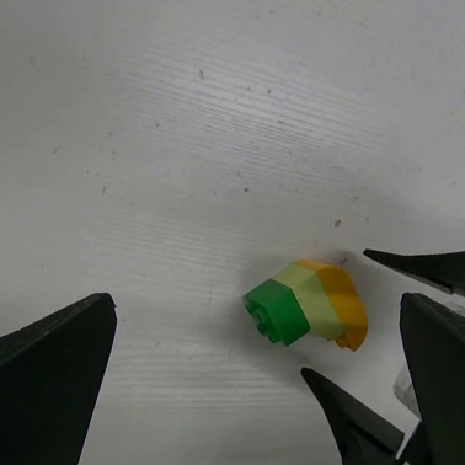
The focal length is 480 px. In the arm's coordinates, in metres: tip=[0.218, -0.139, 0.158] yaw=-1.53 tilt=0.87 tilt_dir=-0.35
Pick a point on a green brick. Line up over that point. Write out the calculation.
Green brick: pixel (273, 305)
Spot straight below the gripper: (160, 257)
Offset right in the image ~ 0.060 m
Offset up in the image ~ -0.029 m
Image right, in the arm's axes = (cos(yaw), sin(yaw)) = (cos(-1.53), sin(-1.53)) = (0.041, -0.999)
Image up, in the arm's axes = (-sin(yaw), cos(yaw)) = (0.999, 0.041)
Move = offset right * image right + offset up * image up = 0.060 * (0.041, -0.999) + (-0.029) * (0.999, 0.041) = (-0.027, -0.061) m
Goal = tip + move = (0.218, -0.139) + (-0.027, -0.061) = (0.191, -0.200) m
Distance to move = sqrt((-0.027)**2 + (-0.061)**2) = 0.067 m
Lined up already (within 0.02 m)? 0.067 >= 0.02, so no
